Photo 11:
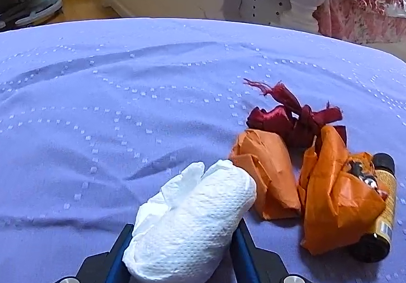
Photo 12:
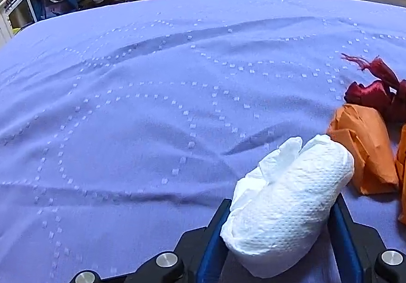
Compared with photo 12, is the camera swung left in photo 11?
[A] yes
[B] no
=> [B] no
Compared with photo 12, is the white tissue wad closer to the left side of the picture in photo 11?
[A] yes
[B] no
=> [A] yes
